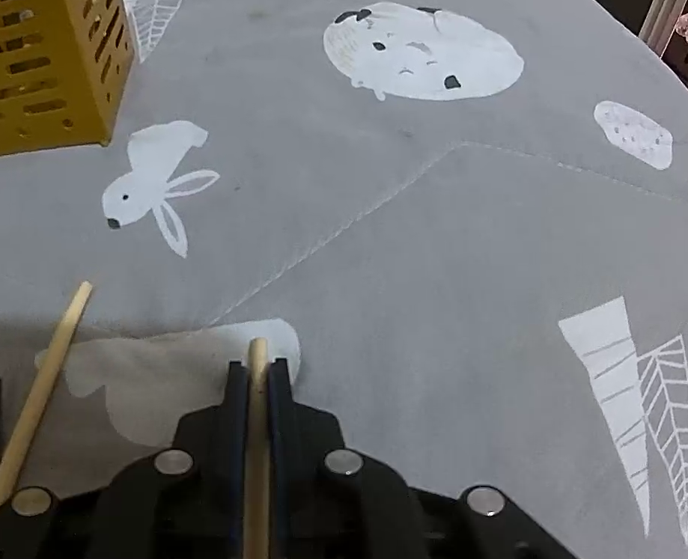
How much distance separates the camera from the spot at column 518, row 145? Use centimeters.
18.9
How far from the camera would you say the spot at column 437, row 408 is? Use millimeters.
128
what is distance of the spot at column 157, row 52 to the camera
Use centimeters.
19.5
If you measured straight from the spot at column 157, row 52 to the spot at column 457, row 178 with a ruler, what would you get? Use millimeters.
155
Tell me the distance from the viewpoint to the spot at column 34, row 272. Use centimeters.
13.0
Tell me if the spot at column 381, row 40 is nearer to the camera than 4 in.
no
